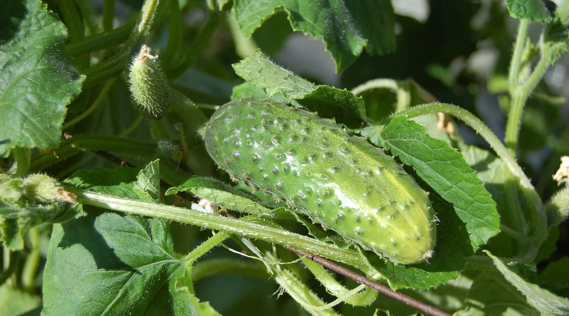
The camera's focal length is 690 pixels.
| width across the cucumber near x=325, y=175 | 1.5 in |
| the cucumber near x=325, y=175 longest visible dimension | 4.0 in |
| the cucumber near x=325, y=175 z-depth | 10.7 in |
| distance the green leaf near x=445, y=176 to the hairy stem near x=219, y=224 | 3.7 in |
